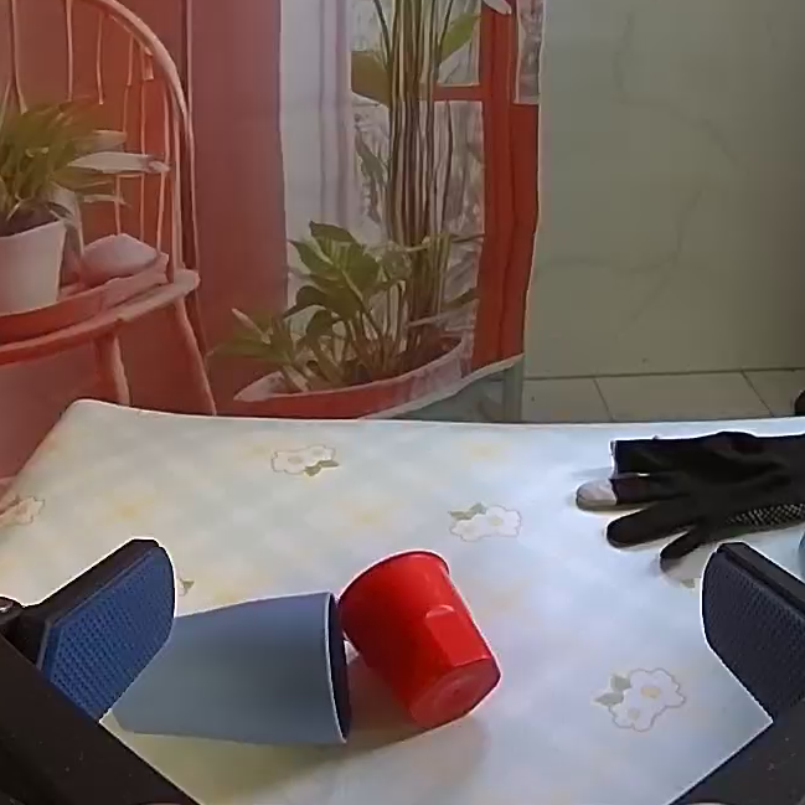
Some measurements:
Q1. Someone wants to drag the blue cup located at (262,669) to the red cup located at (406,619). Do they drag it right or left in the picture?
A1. Right

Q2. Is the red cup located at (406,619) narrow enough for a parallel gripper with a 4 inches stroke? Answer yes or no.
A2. Yes

